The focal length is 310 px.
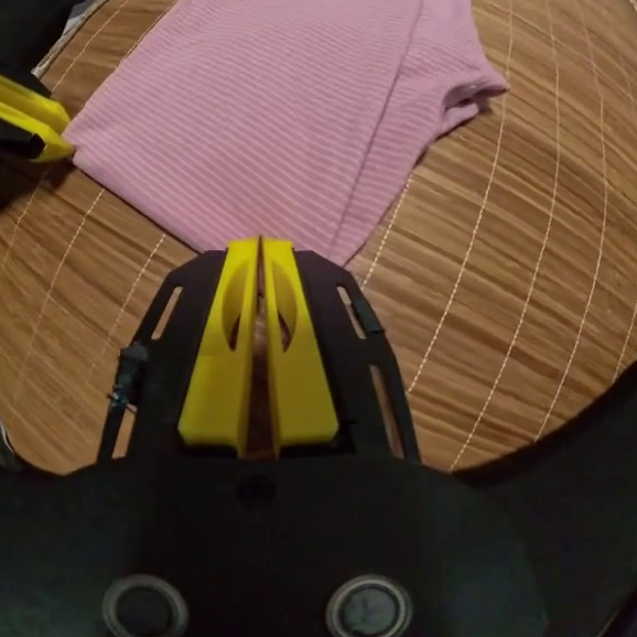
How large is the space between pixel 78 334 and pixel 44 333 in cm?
4.8

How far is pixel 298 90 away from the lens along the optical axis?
7.63 inches

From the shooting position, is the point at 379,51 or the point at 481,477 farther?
the point at 481,477

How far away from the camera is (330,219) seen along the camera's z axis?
0.205 meters

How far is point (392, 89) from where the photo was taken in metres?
0.202

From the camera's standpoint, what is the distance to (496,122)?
0.232m

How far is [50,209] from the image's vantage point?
0.706 feet

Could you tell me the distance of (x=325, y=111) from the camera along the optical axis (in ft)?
0.641

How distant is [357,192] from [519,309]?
0.167 meters

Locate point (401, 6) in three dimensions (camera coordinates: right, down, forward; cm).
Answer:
(9.6, -28.2, 19.0)

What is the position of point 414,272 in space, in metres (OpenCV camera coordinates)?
(0.075, -0.033, 0.232)

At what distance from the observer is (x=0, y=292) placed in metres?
0.218

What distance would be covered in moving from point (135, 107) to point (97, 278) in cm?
15.7

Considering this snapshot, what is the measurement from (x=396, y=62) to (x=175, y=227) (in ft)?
0.739

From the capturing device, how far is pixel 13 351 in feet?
0.731

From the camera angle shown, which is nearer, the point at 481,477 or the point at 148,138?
the point at 148,138

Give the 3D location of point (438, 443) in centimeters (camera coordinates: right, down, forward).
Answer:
(9.8, 10.2, 23.7)

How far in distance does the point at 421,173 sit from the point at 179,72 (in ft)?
0.755

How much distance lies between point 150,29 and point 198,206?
10.33 inches

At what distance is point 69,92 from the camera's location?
0.208 m

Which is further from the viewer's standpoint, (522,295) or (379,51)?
(522,295)
